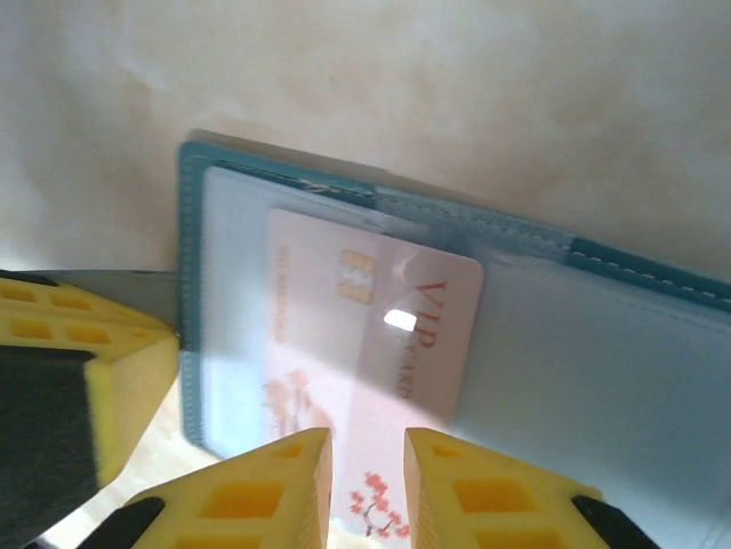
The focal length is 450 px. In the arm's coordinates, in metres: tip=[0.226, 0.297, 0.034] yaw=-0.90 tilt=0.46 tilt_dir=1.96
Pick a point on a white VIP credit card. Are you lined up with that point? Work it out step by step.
White VIP credit card: pixel (371, 311)
Going straight down, the gripper lands at: (402, 400)
Error right in the picture ≈ -0.009 m
Error up in the picture ≈ 0.022 m
Picture right, in the arm's axes = (cos(yaw), sin(yaw)) = (cos(-0.90), sin(-0.90)) = (0.622, -0.783)
Picture up, in the arm's axes = (-sin(yaw), cos(yaw)) = (0.783, 0.622)
Move = error right · picture right + error up · picture up = -0.009 · (0.622, -0.783) + 0.022 · (0.783, 0.622) = (0.012, 0.021) m
New position = tip + move = (0.226, 0.297) + (0.012, 0.021) = (0.238, 0.318) m
Length of the move = √(0.012² + 0.021²) = 0.024 m
Lined up (within 0.02 m)? 0.024 ≥ 0.02, so no
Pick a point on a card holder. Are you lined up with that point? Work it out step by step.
Card holder: pixel (597, 378)
Going straight down, the gripper lands at: (402, 400)
Error right in the picture ≈ 0.041 m
Error up in the picture ≈ 0.016 m
Picture right, in the arm's axes = (cos(yaw), sin(yaw)) = (cos(-0.90), sin(-0.90)) = (0.622, -0.783)
Picture up, in the arm's axes = (-sin(yaw), cos(yaw)) = (0.783, 0.622)
Move = error right · picture right + error up · picture up = 0.041 · (0.622, -0.783) + 0.016 · (0.783, 0.622) = (0.038, -0.022) m
New position = tip + move = (0.226, 0.297) + (0.038, -0.022) = (0.264, 0.275) m
Length of the move = √(0.038² + (-0.022)²) = 0.044 m
Lined up (within 0.02 m)? 0.044 ≥ 0.02, so no
